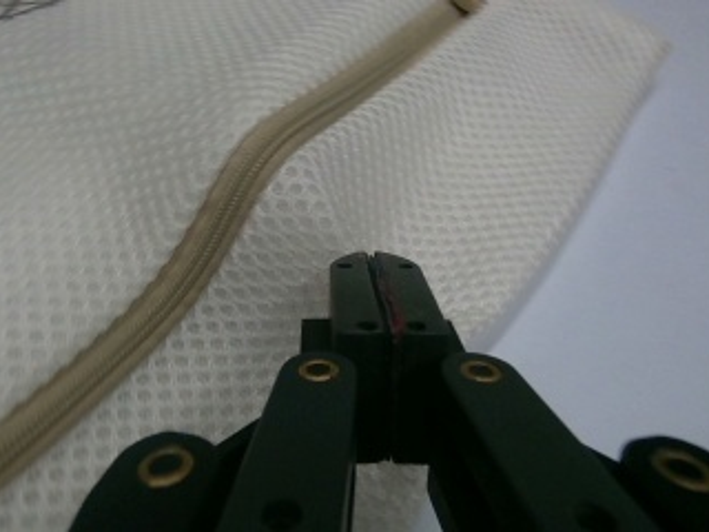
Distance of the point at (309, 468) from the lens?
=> around 0.053 m
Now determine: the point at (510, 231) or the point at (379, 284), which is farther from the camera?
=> the point at (510, 231)
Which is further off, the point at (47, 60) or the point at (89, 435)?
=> the point at (47, 60)
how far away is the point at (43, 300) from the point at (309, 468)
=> around 0.075 m
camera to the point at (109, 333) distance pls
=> around 0.097 m
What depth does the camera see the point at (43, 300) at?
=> around 0.095 m
